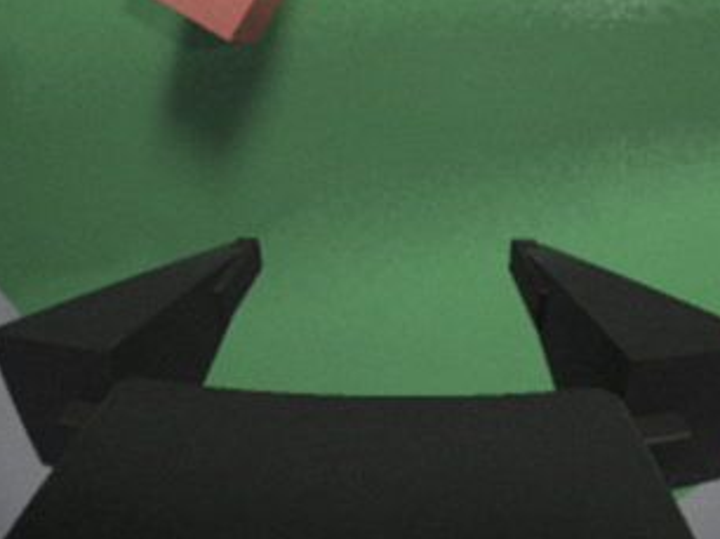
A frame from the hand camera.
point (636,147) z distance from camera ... 22.4 cm
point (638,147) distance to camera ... 22.4 cm
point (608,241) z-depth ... 24.4 cm
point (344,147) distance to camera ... 23.1 cm
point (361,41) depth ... 21.1 cm
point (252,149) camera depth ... 23.4 cm
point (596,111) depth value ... 21.8 cm
